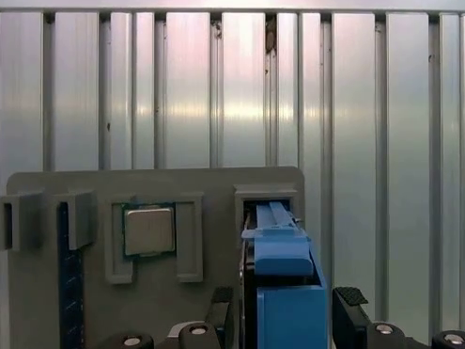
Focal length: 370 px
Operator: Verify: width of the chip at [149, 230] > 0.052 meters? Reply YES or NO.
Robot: NO
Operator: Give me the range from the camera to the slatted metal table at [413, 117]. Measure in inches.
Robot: 10.7 inches
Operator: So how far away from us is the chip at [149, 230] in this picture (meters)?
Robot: 0.249 meters
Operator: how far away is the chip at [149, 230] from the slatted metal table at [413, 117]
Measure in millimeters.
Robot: 203 millimeters
